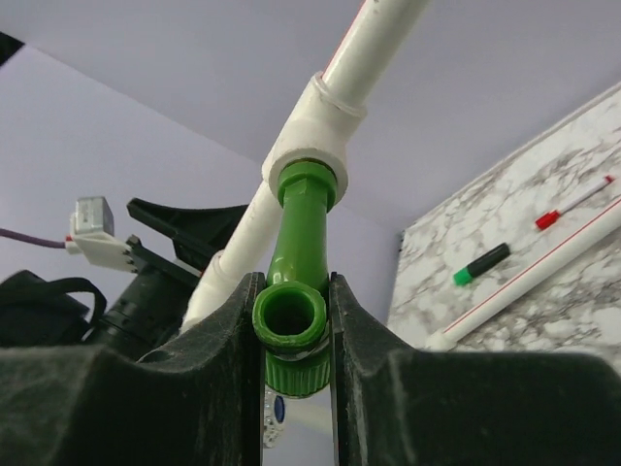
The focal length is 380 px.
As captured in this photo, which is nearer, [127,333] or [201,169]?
[127,333]

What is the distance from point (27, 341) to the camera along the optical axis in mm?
275

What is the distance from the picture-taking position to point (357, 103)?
18.1cm

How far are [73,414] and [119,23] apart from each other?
829 mm

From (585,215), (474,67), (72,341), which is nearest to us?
(72,341)

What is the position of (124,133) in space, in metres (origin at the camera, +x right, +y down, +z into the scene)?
(-0.394, -0.213, 0.787)

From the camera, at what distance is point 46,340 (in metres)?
0.280

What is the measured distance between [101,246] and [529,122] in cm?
65.7

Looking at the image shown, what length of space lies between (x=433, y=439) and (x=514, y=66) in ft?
2.184

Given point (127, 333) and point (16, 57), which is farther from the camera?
point (16, 57)

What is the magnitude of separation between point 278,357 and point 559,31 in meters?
0.612

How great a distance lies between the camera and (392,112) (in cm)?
69.1

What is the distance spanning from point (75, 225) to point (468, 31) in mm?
558

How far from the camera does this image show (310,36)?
0.609 m

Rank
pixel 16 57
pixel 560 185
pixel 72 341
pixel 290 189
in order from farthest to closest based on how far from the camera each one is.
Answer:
pixel 16 57
pixel 560 185
pixel 72 341
pixel 290 189

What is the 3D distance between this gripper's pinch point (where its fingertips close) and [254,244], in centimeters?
10.3

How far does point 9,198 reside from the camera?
0.646 meters

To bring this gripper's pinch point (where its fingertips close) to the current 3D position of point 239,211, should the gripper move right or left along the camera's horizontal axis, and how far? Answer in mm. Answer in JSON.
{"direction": "left", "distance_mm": 62}

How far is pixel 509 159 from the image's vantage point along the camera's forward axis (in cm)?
68.2

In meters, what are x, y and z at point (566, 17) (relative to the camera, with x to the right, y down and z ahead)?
(0.332, -0.286, 0.494)

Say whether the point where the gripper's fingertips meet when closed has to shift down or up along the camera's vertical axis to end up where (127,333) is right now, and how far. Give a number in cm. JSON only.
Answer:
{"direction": "down", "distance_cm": 5.9}

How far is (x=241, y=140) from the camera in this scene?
2.814ft

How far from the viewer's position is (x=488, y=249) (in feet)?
2.043

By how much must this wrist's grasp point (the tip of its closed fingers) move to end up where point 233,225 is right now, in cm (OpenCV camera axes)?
(-6.6, -2.8, 19.1)

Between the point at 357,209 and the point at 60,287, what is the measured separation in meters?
0.737

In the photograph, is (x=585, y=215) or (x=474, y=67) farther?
(x=474, y=67)

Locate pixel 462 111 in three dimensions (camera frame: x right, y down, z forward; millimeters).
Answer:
(256, -214, 650)
